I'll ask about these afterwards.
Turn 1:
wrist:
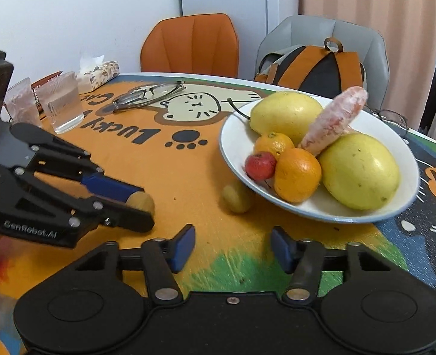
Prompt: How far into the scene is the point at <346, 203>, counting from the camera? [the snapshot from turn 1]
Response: 0.147 meters

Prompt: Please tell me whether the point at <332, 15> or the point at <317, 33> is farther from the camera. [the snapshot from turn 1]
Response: The point at <332, 15>

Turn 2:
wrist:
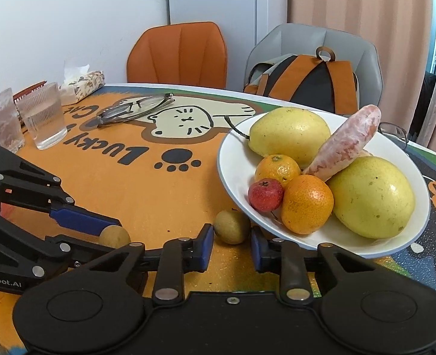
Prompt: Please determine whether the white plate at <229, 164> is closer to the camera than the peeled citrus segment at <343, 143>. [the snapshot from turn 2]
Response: No

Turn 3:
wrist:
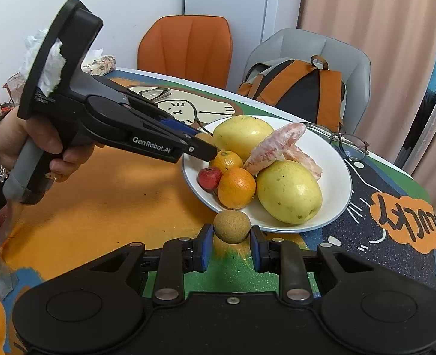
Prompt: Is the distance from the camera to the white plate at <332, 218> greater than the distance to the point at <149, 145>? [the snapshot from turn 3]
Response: Yes

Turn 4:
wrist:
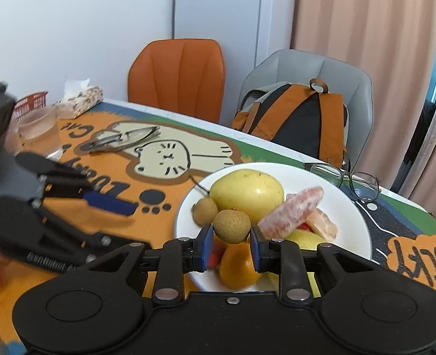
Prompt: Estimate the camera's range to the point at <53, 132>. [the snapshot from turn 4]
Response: 0.336 meters

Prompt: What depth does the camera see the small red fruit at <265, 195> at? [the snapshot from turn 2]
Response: 0.152 meters

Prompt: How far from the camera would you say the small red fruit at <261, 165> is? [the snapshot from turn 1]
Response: 0.172 meters

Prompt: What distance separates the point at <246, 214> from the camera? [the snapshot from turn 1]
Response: 0.186 meters

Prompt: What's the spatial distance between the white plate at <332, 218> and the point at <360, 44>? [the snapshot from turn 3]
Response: 1.340 meters

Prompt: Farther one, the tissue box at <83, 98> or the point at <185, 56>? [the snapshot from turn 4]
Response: The point at <185, 56>

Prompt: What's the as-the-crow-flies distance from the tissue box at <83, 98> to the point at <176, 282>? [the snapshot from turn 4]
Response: 0.650 meters

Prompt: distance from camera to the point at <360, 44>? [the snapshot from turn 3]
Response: 0.957 meters

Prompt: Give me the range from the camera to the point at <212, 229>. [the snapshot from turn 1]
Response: 0.178 meters

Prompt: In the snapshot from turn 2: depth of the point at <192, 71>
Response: 0.946 meters

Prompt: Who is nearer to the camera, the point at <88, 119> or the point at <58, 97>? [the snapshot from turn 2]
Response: The point at <58, 97>

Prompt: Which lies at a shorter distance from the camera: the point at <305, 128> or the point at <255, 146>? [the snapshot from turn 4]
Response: The point at <255, 146>

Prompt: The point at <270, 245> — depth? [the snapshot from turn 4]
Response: 0.104 meters

